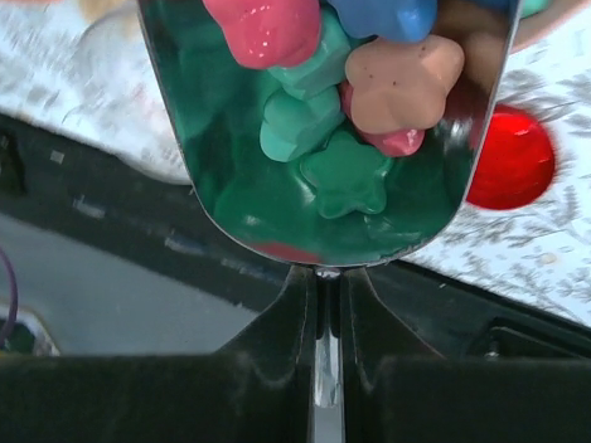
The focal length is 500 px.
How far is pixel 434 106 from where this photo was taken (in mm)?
88

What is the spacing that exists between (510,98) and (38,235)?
0.45 meters

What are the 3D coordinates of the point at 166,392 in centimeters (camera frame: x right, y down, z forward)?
(-0.9, 1.1, 3.4)

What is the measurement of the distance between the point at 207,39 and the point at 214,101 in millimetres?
14

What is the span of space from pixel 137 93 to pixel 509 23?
0.30 metres

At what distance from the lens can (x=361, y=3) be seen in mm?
81

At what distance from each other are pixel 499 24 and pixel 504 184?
0.21m

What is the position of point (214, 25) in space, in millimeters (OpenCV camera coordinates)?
(-14, -34, 87)

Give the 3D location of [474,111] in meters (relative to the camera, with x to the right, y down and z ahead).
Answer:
(0.034, -0.021, 0.091)

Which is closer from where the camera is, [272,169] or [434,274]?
[272,169]

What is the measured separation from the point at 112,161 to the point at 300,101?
320 mm

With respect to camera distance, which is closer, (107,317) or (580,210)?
(580,210)

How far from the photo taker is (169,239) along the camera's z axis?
43.4 cm

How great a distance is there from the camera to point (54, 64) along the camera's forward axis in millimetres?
349

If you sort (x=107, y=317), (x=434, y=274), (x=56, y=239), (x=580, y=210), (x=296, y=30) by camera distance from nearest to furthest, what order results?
(x=296, y=30), (x=580, y=210), (x=434, y=274), (x=56, y=239), (x=107, y=317)

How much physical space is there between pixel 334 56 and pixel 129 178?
0.34 m

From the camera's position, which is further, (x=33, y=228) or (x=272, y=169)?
(x=33, y=228)

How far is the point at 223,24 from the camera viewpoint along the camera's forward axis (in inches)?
3.14

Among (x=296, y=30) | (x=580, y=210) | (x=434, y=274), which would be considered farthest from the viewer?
(x=434, y=274)

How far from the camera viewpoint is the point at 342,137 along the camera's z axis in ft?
0.39

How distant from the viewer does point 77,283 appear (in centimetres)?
54.5

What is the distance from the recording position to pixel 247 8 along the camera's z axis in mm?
77

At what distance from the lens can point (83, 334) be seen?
0.62 meters
